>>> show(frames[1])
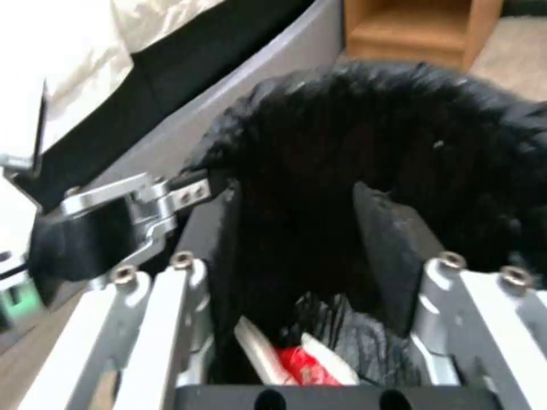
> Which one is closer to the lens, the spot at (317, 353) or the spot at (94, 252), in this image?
I'd say the spot at (94, 252).
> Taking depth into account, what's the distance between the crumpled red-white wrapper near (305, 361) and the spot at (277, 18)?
I get 0.745 meters.
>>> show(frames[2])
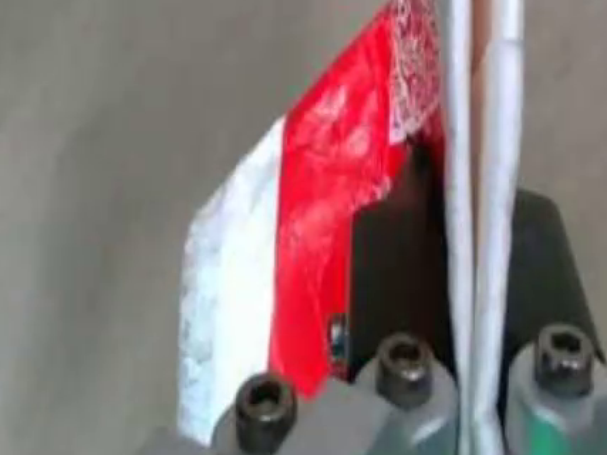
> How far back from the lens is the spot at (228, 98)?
0.284 meters from the camera.
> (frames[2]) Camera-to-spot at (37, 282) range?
Its depth is about 0.292 meters.
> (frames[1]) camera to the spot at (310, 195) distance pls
About 0.268 meters.
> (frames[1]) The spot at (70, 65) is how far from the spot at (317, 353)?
They're about 0.523 meters apart.
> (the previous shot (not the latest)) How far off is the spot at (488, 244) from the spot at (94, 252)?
Just about 0.236 meters.
